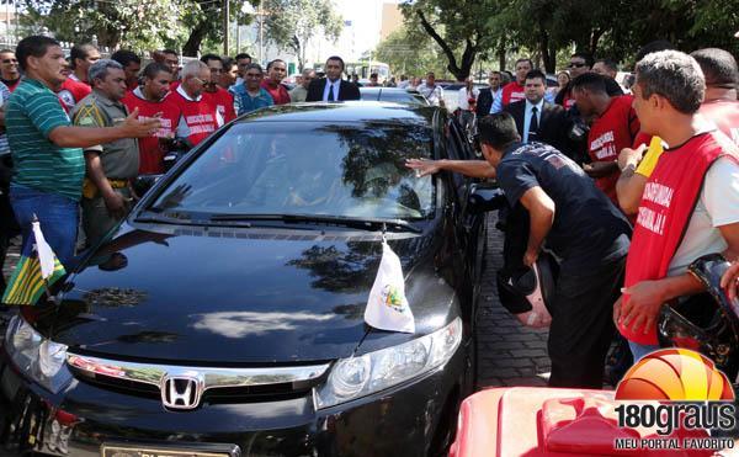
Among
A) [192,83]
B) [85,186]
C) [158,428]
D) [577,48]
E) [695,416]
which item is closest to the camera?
[695,416]

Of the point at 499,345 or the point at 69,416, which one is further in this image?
the point at 499,345

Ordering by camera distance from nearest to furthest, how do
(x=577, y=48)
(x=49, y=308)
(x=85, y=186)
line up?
(x=49, y=308), (x=85, y=186), (x=577, y=48)

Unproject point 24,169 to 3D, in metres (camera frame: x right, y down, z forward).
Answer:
(-2.01, -0.34, 3.80)

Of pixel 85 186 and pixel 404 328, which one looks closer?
pixel 404 328

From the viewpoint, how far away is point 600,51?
1434 centimetres

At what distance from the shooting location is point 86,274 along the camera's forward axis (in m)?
2.77

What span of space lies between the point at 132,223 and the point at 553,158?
6.77 ft

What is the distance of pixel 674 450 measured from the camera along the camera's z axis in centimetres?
117

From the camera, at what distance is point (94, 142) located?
12.0 ft

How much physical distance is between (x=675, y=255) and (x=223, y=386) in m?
1.59

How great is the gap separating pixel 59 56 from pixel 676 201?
3425mm

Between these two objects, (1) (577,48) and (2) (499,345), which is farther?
(1) (577,48)

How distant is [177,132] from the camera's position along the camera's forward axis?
5.84 metres

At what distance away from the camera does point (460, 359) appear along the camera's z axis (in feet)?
8.00

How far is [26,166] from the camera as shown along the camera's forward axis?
12.4ft

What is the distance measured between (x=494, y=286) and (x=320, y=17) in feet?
215

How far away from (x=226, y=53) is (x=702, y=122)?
84.0 feet

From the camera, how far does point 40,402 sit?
7.45ft

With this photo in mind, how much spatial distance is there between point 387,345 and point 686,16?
10.4 meters

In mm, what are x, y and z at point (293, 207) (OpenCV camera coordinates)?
(-371, -102, 3191)

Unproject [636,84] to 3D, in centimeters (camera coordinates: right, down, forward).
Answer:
(93, -51, 229)

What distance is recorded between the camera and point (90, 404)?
2.19 meters
